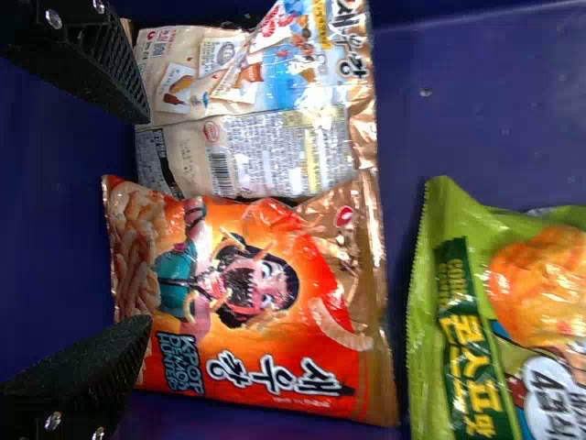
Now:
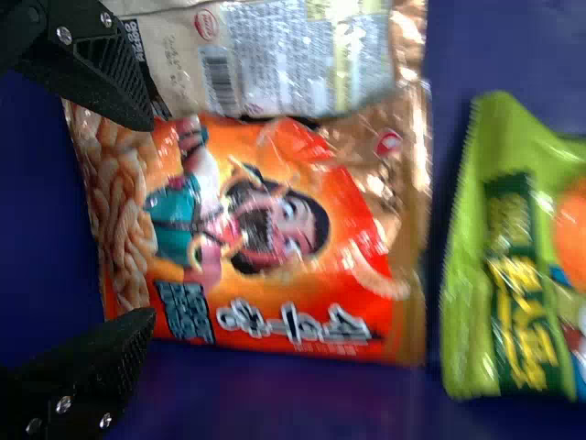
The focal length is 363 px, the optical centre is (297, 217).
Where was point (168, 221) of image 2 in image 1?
[170, 278]
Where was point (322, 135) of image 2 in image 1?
[297, 210]
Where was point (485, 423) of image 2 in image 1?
out of view
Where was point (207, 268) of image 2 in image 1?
[199, 320]
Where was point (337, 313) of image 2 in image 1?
[309, 365]
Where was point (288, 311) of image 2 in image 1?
[267, 362]
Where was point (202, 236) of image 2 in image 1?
[196, 292]
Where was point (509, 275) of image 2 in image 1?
[456, 329]
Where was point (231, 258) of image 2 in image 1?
[218, 312]
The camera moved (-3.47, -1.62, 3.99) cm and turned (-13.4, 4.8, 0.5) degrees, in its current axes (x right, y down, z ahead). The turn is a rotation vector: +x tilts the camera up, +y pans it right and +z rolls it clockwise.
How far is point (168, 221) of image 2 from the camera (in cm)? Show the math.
In image 1: (170, 278)
Lens distortion: small
With the camera's turn undone = (170, 278) rotated by (13.4, -4.8, -0.5) degrees = (137, 194)
Shift in x = 137 - 168 = -31 px
Pixels from centre = 137 - 297 = -160 px
Depth = (focal length · move right - pixels from centre · move ahead) / shift = (363 · (-3.47) - (-160) · 3.99) / (-31) = (-1259.61 - (-638.4)) / (-31) = -621.21 / (-31) = 20.0 cm
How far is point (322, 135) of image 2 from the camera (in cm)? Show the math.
In image 1: (297, 210)
Lens distortion: small
With the camera's turn undone = (297, 210) rotated by (13.4, -4.8, -0.5) degrees = (265, 123)
Shift in x = 265 - 322 = -57 px
Pixels from centre = 265 - 297 = -32 px
Depth = (focal length · move right - pixels from centre · move ahead) / shift = (363 · (-3.47) - (-32) · 3.99) / (-57) = (-1259.61 - (-127.68)) / (-57) = -1131.93 / (-57) = 19.9 cm
